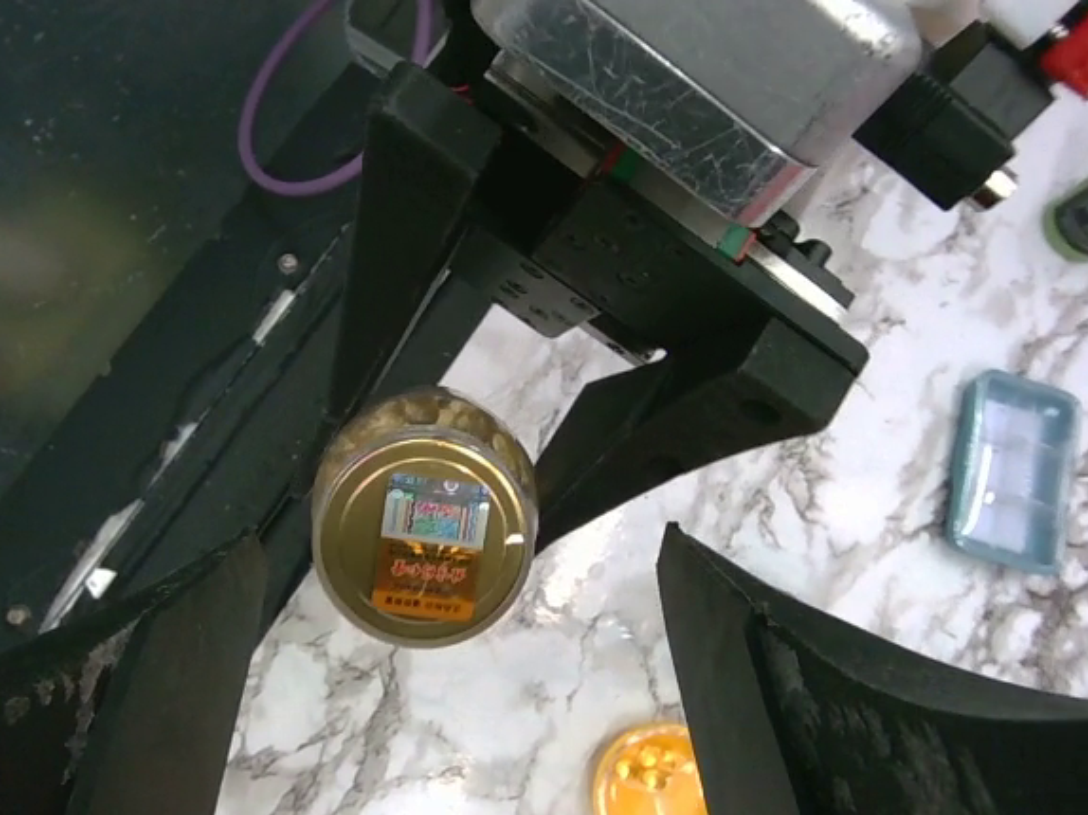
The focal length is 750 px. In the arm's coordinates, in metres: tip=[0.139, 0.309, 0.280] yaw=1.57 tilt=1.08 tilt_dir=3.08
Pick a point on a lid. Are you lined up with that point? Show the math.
Lid: pixel (423, 514)
Where the gripper would land if it went straight down: (458, 557)
Gap right in the picture ≈ -0.008 m
Gap up in the picture ≈ 0.006 m
Picture right, in the arm's axes = (cos(yaw), sin(yaw)) = (cos(1.57), sin(1.57)) = (0.001, 1.000)
Picture up, in the arm's axes = (-sin(yaw), cos(yaw)) = (-1.000, 0.001)
Move = gap right * picture right + gap up * picture up = -0.008 * (0.001, 1.000) + 0.006 * (-1.000, 0.001) = (-0.006, -0.008) m
New position = tip + move = (0.139, 0.309) + (-0.006, -0.008) = (0.133, 0.301) m
Length of the move = sqrt((-0.006)^2 + (-0.008)^2) = 0.010 m
Lined up (within 0.02 m)? 0.010 < 0.02, so yes
